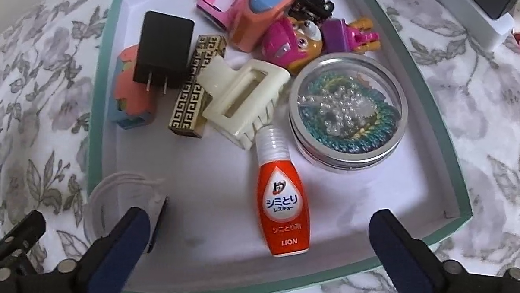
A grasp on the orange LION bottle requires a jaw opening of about 0.026 m.
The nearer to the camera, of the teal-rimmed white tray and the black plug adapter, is the teal-rimmed white tray.
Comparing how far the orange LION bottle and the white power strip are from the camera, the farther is the white power strip.
